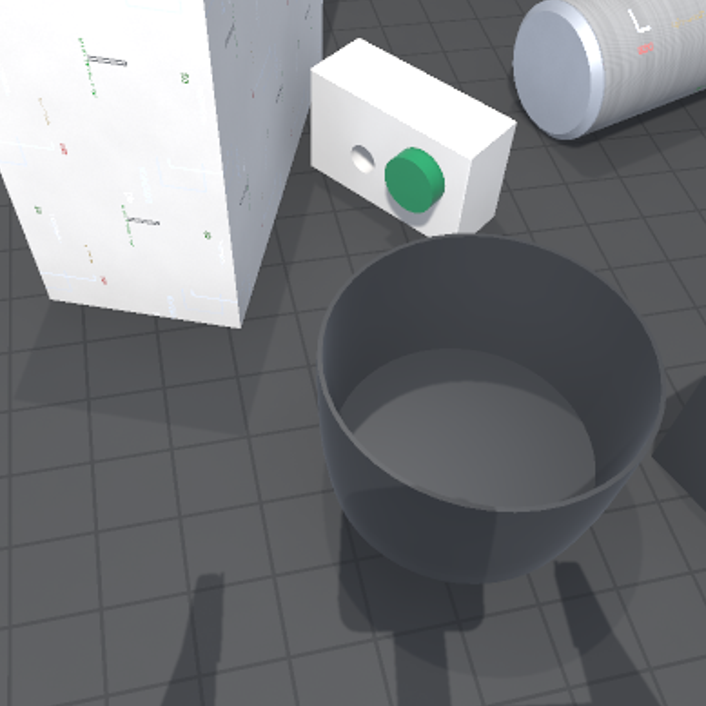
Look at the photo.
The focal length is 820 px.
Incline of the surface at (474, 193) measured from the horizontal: 90°
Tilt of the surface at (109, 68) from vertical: 0°
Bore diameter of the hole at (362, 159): 0.6 in
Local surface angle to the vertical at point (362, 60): 90°
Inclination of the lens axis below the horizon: 52°
